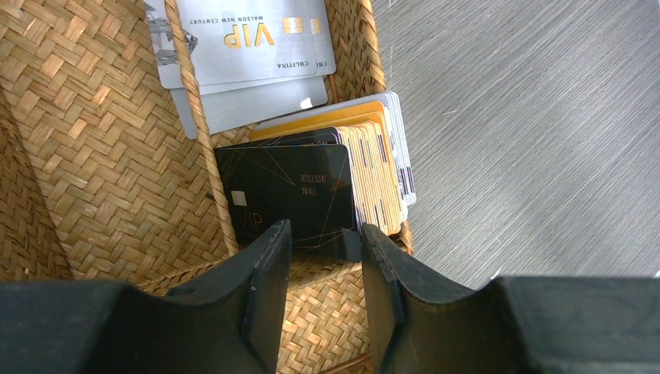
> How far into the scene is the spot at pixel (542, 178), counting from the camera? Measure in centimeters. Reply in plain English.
Looks like 28.4 cm.
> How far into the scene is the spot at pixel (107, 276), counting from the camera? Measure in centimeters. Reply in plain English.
Looks like 18.2 cm.
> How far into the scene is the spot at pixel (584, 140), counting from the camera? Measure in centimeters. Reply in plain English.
Looks like 29.5 cm.
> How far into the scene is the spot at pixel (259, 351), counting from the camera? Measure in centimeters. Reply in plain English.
Looks like 8.5 cm.
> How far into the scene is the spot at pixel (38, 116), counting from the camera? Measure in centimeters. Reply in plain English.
Looks like 16.3 cm.
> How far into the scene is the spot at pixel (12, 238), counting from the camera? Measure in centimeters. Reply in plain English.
Looks like 13.8 cm.
